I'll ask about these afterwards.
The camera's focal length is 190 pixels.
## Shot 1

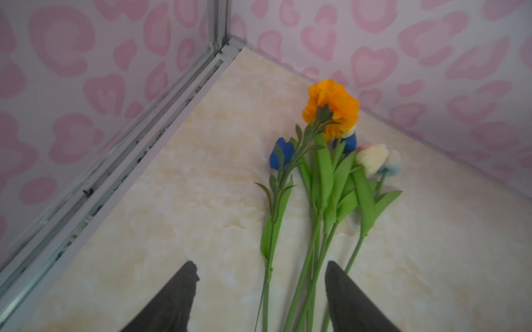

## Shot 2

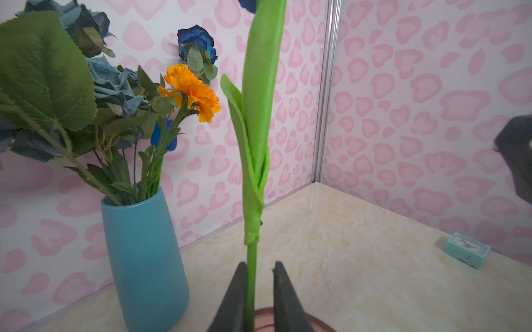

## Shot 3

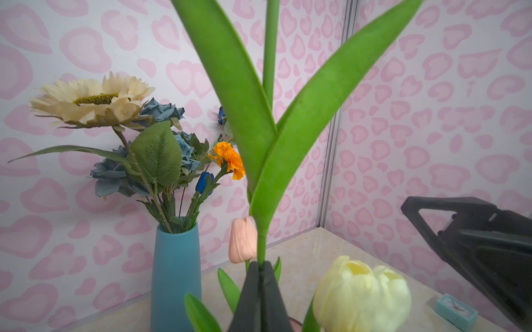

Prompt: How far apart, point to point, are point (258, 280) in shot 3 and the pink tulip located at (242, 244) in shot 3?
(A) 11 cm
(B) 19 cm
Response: A

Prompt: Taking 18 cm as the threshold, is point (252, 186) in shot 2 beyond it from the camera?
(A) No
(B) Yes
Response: A

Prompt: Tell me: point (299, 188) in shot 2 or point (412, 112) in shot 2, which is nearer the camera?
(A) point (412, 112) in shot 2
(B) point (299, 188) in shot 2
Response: A

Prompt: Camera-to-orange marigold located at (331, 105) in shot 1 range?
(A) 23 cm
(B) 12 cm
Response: A

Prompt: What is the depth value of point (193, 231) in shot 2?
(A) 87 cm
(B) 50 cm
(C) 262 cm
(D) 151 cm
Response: B

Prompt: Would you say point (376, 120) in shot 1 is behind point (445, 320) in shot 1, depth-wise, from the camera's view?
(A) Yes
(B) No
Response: A

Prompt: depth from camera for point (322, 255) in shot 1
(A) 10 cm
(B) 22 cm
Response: B

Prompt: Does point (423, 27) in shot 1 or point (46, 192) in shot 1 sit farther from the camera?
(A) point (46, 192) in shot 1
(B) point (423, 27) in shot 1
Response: B

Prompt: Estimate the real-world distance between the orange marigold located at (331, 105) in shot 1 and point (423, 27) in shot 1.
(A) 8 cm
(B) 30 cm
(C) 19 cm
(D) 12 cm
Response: C

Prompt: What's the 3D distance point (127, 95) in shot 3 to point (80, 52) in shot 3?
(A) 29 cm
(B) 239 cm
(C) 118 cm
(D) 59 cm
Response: A

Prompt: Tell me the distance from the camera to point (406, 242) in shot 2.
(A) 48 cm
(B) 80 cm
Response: A

